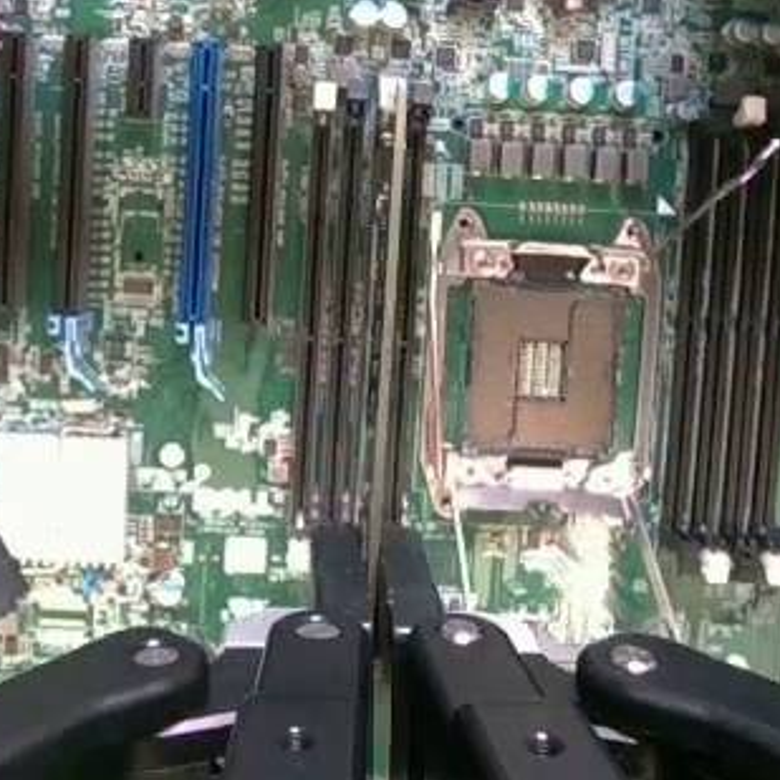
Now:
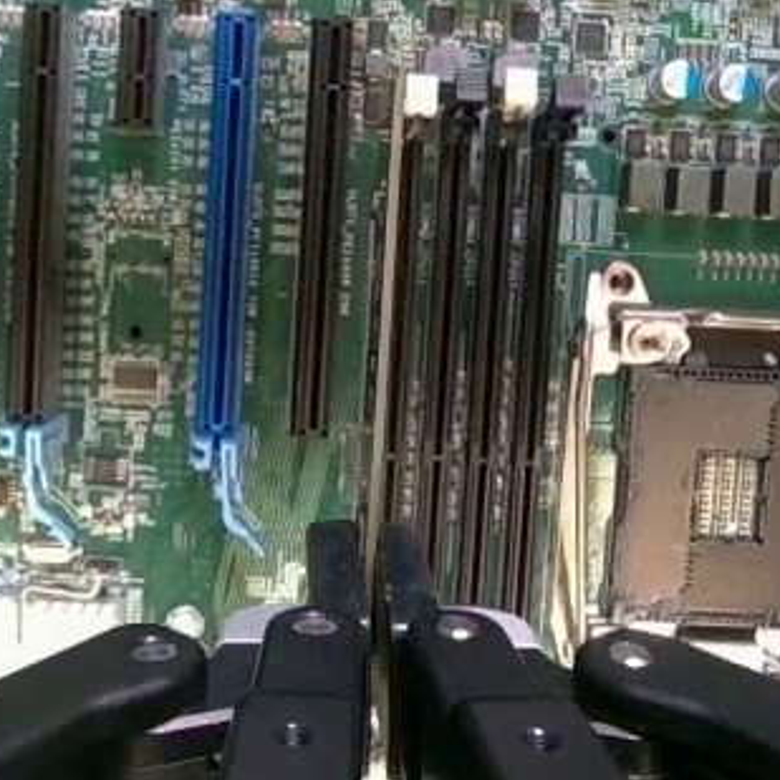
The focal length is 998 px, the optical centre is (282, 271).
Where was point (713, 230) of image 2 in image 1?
[529, 188]
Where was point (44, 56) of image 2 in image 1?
[78, 70]
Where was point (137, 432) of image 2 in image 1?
[139, 324]
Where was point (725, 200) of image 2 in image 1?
[534, 167]
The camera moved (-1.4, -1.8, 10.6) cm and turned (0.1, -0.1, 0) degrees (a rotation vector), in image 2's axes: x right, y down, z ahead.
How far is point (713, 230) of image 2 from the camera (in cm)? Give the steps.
In image 1: (529, 188)
Lens distortion: small
Without the rotation = (529, 188) rotated by (-0.1, 0.1, 0) degrees = (531, 190)
Disparity in x = 531 − 713 = -182 px
Pixels from centre = 531 − 282 = 249 px
Depth = (focal length × move right − pixels from centre × move ahead) ÷ disparity = (998 × (-1.4) − 249 × 10.6) ÷ (-182) = (-1397.2 − 2639.4) ÷ (-182) = -4036.6 ÷ (-182) = 22.2 cm
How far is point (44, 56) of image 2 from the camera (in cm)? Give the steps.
In image 1: (78, 70)
Lens distortion: small
Without the rotation = (78, 70) rotated by (-0.1, 0.1, 0) degrees = (80, 72)
Disparity in x = 80 − 44 = 36 px
Pixels from centre = 80 − 282 = -202 px
Depth = (focal length × move right − pixels from centre × move ahead) ÷ disparity = (998 × (-1.4) − (-202) × 10.6) ÷ 36 = (-1397.2 − (-2141.2)) ÷ 36 = 744 ÷ 36 = 20.7 cm
